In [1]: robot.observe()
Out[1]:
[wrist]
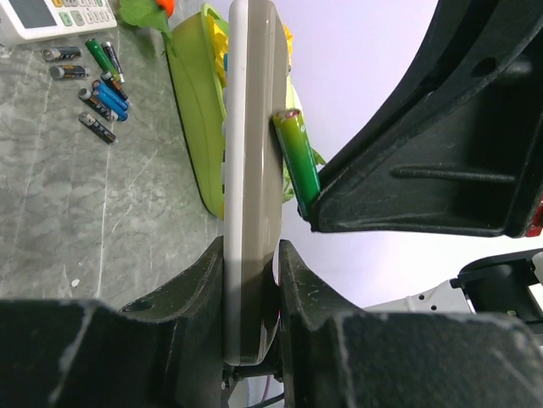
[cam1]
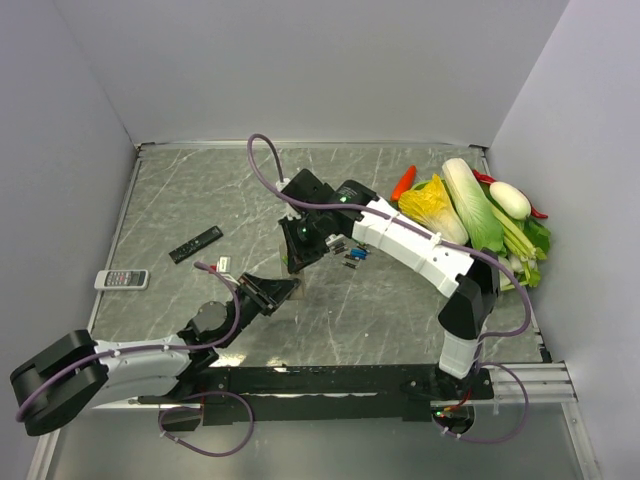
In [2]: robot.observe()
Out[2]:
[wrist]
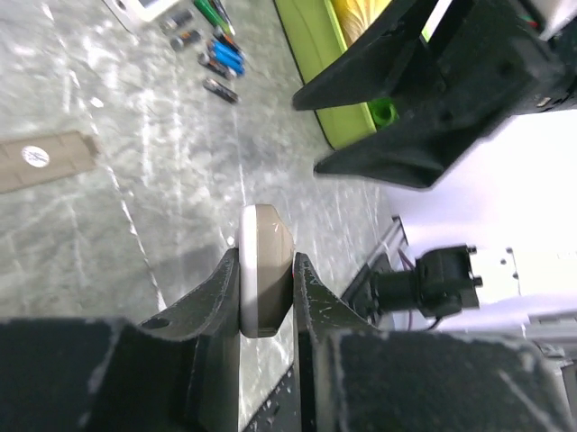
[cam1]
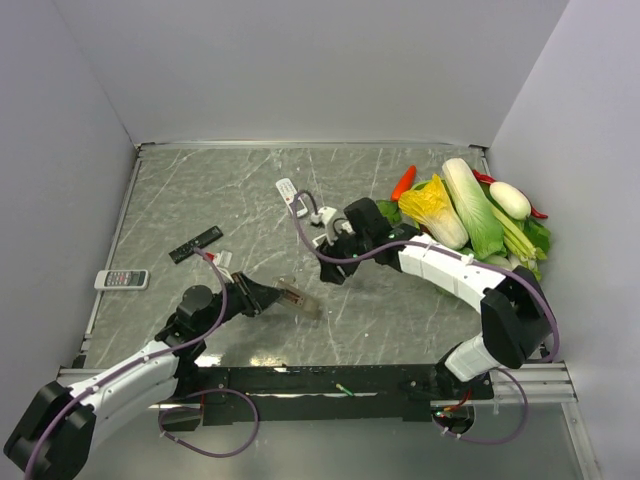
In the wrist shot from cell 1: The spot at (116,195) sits 12.8 in from the camera.
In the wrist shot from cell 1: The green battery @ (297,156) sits 4.6 in from the camera.
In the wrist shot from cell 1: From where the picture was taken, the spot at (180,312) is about 2.7 in away.
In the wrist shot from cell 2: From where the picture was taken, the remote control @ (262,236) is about 4.9 in away.
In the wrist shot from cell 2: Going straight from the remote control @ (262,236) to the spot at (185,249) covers 6.0 in.
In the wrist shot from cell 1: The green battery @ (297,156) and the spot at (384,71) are 28.3 in apart.
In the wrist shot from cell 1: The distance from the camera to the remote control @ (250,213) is 4.4 in.
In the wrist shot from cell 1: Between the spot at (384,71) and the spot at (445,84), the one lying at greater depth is the spot at (384,71).
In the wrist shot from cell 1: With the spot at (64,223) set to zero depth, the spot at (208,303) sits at -6.6 in.
